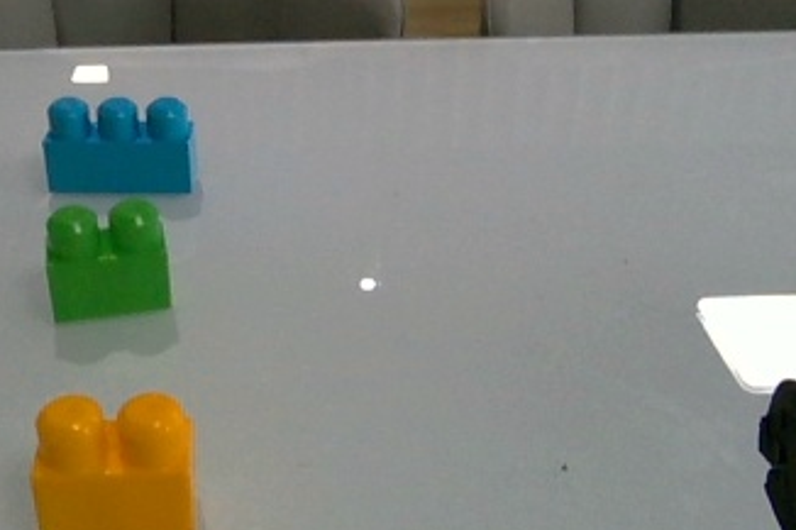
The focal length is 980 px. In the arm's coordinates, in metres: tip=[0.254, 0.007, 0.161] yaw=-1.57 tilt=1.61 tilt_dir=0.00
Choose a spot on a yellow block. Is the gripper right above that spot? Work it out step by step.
Yellow block: pixel (113, 470)
Spot straight below the gripper: below the image
Error right in the image ≈ -0.055 m
Error up in the image ≈ 0.204 m
Image right, in the arm's axes = (cos(yaw), sin(yaw)) = (cos(-1.57), sin(-1.57)) = (0.001, -1.000)
Image up, in the arm's axes = (-sin(yaw), cos(yaw)) = (1.000, 0.001)
Move = error right × image right + error up × image up = -0.055 × (0.001, -1.000) + 0.204 × (1.000, 0.001) = (0.204, 0.055) m
New position = tip + move = (0.254, 0.007) + (0.204, 0.055) = (0.458, 0.062) m
Length of the move = √(0.204² + 0.055²) = 0.211 m
Lined up (within 0.02 m)? 0.211 ≥ 0.02, so no
